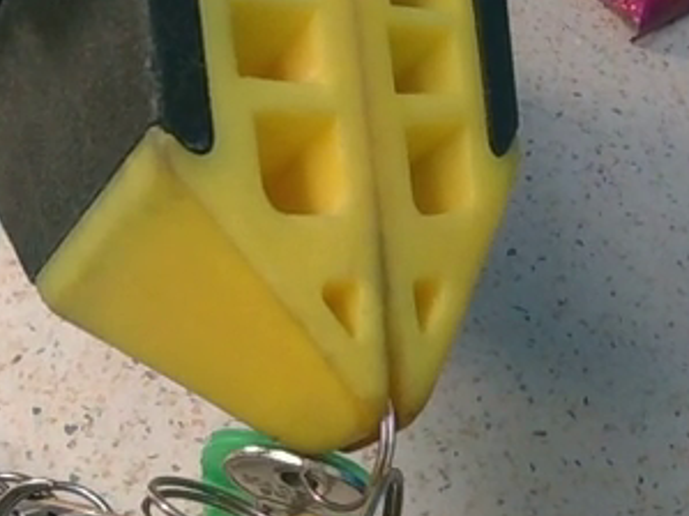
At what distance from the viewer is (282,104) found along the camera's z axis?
0.087m

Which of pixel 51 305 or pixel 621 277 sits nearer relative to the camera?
pixel 51 305

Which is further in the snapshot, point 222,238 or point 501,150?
point 501,150

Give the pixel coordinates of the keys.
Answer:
(284,475)

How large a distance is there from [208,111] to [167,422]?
22.4cm

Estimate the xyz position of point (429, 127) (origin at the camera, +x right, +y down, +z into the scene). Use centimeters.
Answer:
(1.0, -1.5, 10.2)

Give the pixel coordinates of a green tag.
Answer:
[224,448]

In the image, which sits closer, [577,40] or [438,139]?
[438,139]

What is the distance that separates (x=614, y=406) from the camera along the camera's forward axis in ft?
1.036

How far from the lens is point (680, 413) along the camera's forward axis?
318 mm

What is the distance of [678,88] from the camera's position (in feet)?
1.343

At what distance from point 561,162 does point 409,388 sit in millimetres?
297

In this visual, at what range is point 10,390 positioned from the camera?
11.41 inches

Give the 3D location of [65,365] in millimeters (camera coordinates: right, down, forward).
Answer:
(-92, 35, 297)

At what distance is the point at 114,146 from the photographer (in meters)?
0.085

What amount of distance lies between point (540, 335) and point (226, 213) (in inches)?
10.27

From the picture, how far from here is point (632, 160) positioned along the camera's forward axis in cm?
38.1

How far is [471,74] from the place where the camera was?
10.6cm
